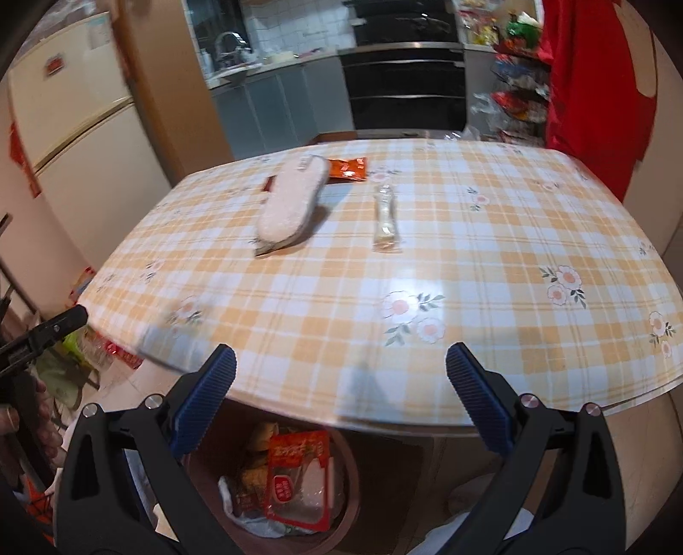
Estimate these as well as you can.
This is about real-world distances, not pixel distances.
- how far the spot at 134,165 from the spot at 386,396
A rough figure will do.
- 109 cm.
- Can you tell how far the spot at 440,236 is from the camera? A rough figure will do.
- 31 cm.
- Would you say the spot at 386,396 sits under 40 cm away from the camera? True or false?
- True.
